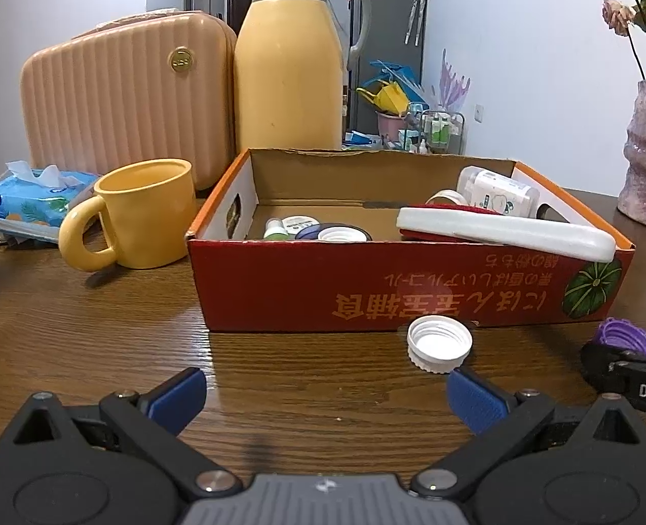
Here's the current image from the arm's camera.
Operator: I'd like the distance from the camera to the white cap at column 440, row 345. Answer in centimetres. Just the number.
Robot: 22.1
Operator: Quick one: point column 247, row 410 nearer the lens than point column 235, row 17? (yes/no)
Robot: yes
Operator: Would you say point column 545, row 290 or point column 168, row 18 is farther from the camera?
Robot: point column 168, row 18
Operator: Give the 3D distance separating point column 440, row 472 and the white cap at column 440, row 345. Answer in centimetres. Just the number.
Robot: 16.8
